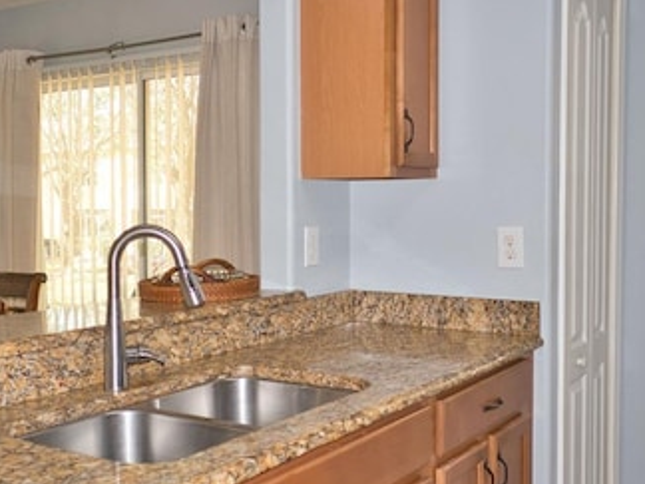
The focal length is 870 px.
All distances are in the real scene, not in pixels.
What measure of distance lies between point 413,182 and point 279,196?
0.45 m

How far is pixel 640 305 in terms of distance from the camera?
327 centimetres

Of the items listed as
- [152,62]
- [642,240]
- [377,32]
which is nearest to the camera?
[377,32]

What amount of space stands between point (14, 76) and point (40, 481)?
13.2 feet

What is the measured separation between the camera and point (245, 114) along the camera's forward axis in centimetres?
395

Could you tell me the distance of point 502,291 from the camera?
2.71 metres

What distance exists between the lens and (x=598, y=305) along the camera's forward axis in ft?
10.1

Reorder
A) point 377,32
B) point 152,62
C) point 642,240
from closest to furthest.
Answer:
1. point 377,32
2. point 642,240
3. point 152,62

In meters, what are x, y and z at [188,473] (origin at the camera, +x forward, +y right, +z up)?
(1.32, -0.21, -0.35)

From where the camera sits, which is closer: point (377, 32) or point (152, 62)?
point (377, 32)

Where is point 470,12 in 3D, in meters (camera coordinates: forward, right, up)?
(2.72, 0.45, 0.71)

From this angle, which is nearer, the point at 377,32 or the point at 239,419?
the point at 239,419

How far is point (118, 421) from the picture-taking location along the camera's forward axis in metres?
1.77

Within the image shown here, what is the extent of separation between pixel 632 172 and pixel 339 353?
1.50 m

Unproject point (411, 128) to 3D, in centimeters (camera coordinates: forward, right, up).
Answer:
(260, 26, 34)

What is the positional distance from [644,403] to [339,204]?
1.38 metres

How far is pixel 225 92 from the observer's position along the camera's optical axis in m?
3.99

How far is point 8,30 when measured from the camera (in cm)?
497

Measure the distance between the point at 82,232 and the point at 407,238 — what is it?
2.38 m

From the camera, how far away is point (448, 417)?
6.96ft

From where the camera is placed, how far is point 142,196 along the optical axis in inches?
174

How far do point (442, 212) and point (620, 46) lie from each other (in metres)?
0.99
